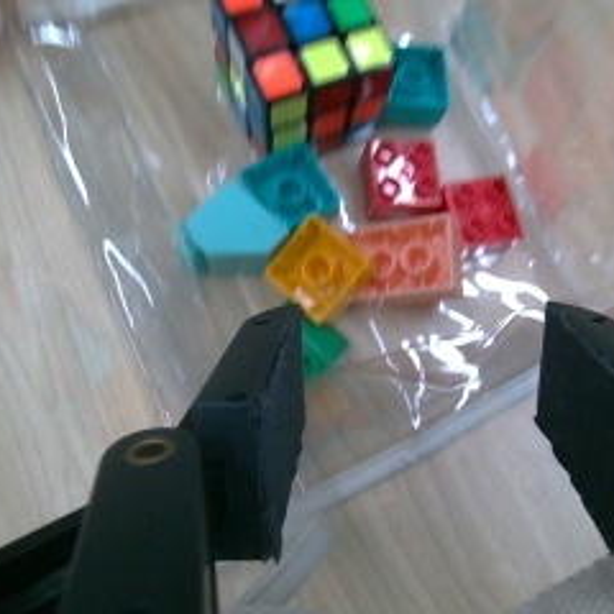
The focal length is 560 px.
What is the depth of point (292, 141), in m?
0.23
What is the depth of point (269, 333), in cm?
9.2
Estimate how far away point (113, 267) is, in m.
0.23
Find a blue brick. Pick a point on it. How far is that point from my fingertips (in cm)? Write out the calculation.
Where the fingertips would meet: at (422, 339), depth ~ 11.2 cm
Blue brick: at (418, 103), depth ~ 25.2 cm
Ahead = object depth - fingertip depth = 25.2 - 11.2 = 14.0 cm
Right of the fingertips ~ 0.9 cm
Down from the fingertips ~ -9.9 cm
Straight-line distance = sqrt(ahead**2 + right**2 + down**2) = sqrt(14.0**2 + 0.9**2 + (-9.9)**2) = 17.2 cm
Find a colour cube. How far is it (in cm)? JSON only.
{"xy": [305, 49], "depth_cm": 20.6}
